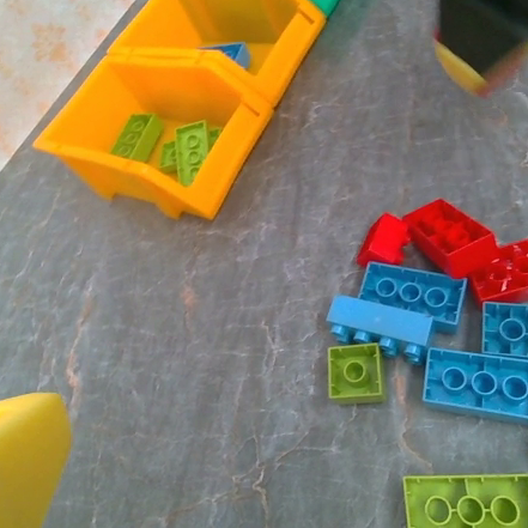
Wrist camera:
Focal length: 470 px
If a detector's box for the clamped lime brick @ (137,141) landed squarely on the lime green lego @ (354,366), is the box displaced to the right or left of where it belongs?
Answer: right
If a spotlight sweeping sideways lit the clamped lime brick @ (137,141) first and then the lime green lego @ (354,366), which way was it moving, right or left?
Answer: right
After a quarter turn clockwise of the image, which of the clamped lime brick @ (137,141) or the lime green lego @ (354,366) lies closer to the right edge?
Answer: the clamped lime brick
